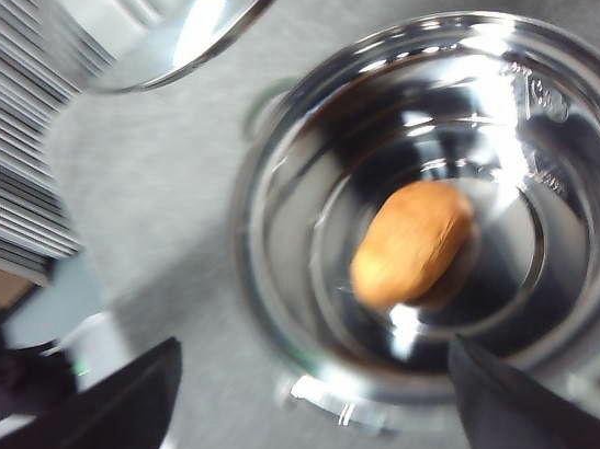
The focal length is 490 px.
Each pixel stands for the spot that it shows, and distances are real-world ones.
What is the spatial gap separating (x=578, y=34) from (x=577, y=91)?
0.197 m

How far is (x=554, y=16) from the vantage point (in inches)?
16.85

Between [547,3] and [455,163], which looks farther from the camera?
[547,3]

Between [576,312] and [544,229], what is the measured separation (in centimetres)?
11.6

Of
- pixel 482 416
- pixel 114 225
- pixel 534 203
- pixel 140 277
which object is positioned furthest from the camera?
pixel 114 225

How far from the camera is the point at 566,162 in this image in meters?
0.293

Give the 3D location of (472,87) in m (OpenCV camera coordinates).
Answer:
(0.110, -0.088, 0.317)

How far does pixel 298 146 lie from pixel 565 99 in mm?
169

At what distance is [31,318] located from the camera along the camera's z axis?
1767mm

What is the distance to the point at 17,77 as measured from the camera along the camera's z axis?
1.310 m

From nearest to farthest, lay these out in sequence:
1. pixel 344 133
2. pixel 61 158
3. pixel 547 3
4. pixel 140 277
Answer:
1. pixel 344 133
2. pixel 547 3
3. pixel 140 277
4. pixel 61 158

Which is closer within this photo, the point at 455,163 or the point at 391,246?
the point at 391,246

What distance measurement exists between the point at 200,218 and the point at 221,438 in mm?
215

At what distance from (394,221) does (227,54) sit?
1.256 ft

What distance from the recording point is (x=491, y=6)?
1.514ft

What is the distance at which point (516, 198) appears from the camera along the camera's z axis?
347 mm

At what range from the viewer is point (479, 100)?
0.322 m

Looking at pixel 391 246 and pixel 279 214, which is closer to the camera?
pixel 391 246

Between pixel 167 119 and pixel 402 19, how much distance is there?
0.947 ft

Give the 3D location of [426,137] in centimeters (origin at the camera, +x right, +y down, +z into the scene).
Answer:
(9.4, -6.5, 36.9)

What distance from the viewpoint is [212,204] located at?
0.516 m

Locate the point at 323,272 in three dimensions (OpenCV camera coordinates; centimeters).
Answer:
(1.8, 3.7, 37.8)

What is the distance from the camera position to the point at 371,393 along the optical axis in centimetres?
24.2
